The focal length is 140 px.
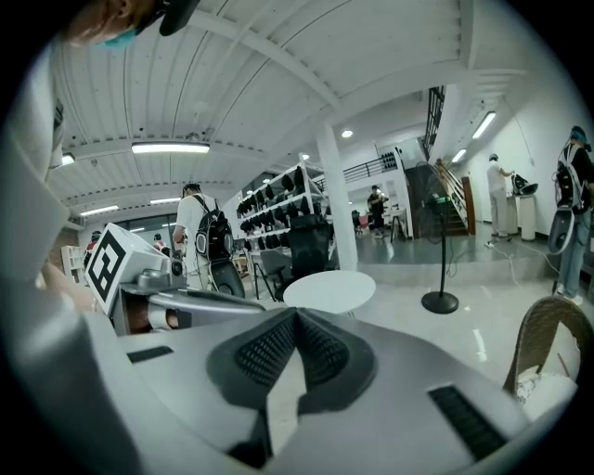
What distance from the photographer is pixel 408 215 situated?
9.343 ft

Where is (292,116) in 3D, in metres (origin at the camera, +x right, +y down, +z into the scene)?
(-0.105, -2.076, 1.916)

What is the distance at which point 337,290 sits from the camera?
26.33 inches

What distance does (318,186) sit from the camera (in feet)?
6.502

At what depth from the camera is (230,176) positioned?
3669 millimetres

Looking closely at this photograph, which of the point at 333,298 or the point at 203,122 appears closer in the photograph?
the point at 333,298

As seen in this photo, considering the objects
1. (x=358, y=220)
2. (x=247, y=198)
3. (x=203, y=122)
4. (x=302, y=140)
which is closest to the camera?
(x=203, y=122)

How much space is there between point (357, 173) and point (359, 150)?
1459 millimetres

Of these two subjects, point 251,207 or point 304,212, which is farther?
point 251,207

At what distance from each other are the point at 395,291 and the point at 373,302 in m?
0.386

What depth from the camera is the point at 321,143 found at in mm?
1985

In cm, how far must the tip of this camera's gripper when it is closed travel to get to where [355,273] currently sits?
84.1

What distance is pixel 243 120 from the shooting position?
1.759 meters

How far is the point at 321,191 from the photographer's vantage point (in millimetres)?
2045

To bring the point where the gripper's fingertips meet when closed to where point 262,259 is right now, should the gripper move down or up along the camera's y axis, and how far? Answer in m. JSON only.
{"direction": "down", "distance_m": 0.190}

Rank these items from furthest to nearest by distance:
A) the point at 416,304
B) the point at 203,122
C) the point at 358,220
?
the point at 358,220, the point at 203,122, the point at 416,304

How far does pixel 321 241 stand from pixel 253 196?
1.711 meters

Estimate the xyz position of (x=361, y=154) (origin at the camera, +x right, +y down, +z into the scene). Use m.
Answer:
(3.627, -4.932, 7.015)

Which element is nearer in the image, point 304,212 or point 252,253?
point 304,212

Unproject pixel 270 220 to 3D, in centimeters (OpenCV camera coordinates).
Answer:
(-47.0, -31.2, 227.1)

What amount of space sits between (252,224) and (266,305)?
1529 millimetres

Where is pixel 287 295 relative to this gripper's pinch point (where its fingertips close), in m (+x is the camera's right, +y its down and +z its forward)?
(-0.056, 0.248, 0.610)

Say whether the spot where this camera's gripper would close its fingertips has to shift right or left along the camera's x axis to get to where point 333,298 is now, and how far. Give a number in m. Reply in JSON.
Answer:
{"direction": "right", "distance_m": 0.165}

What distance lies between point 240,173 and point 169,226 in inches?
137.33

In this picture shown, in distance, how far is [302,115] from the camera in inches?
75.52

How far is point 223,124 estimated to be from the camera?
5.618 feet

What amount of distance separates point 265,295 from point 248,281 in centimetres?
98.9
